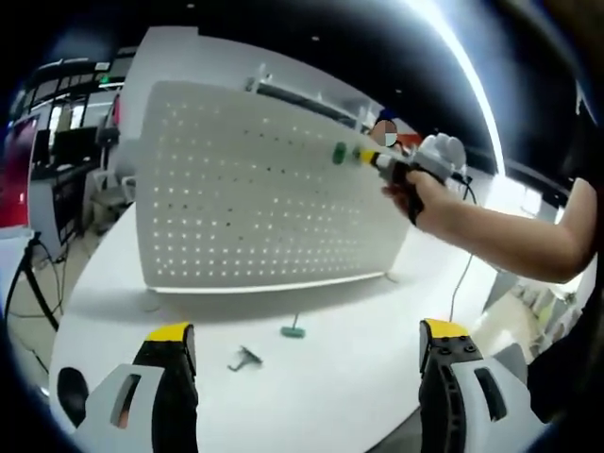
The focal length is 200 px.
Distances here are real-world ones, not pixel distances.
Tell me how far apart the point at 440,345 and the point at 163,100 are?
378 millimetres

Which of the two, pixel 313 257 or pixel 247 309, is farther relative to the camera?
pixel 313 257

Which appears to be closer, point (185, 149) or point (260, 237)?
point (185, 149)

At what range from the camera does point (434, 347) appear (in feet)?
0.22

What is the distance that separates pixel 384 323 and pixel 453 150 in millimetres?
386

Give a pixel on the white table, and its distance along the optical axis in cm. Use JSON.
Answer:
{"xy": [339, 377], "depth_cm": 25.9}

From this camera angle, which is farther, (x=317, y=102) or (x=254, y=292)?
(x=317, y=102)

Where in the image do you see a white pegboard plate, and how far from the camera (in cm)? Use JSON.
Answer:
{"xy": [255, 188], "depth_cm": 32.0}

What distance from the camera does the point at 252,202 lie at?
0.33 m

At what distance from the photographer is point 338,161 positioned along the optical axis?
36.9cm

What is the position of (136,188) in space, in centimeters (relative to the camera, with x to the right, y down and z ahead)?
(-25.7, -6.5, 22.0)

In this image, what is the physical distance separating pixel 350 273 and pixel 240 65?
289.7cm

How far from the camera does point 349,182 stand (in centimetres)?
40.5

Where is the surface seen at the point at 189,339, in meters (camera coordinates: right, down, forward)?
(-0.063, 0.058, 0.084)

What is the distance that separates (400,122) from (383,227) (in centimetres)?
414.1

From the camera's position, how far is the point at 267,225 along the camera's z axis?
0.36 meters

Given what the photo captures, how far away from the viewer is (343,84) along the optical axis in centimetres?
268.4

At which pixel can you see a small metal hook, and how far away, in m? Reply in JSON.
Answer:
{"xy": [244, 359], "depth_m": 0.253}

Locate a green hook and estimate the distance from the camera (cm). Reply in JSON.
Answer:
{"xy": [339, 153], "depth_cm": 36.2}

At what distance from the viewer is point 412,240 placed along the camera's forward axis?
1.22m

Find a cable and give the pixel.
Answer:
[461,281]

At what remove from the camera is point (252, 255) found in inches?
14.70
